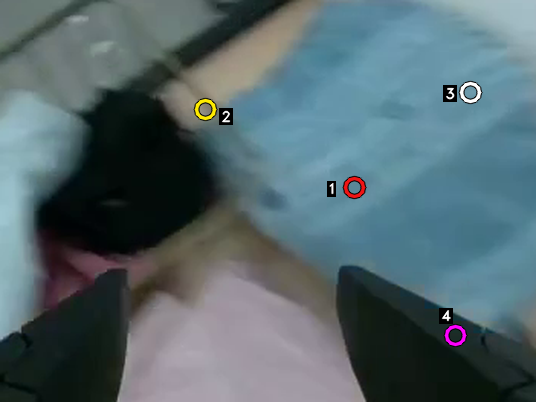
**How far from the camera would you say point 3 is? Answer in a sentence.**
The estimated depth of point 3 from the camera is 31.1 cm.

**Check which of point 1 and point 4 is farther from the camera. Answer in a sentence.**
Seen from the camera, of point 1 and point 4 the further one is point 1.

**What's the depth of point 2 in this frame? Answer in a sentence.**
The distance between the lens and point 2 is 47.3 cm.

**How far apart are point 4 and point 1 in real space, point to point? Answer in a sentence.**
Point 4 and point 1 sit about 24.9 cm from each other.

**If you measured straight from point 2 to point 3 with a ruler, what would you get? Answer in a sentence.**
Going straight from point 2 to point 3 covers 24.2 cm.

